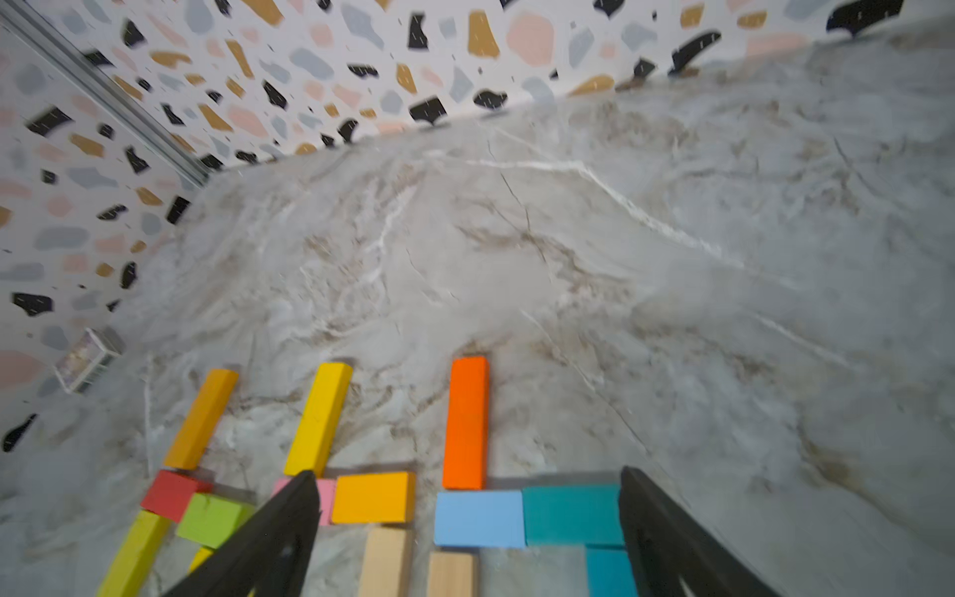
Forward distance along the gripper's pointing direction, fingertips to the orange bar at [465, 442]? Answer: 11.1 centimeters.
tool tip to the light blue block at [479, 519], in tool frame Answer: Right 0.4 centimeters, down 12.9 centimeters, forward 7.1 centimeters.
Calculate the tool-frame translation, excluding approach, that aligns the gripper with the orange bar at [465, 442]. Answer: Left 0.5 centimeters, down 10.9 centimeters.
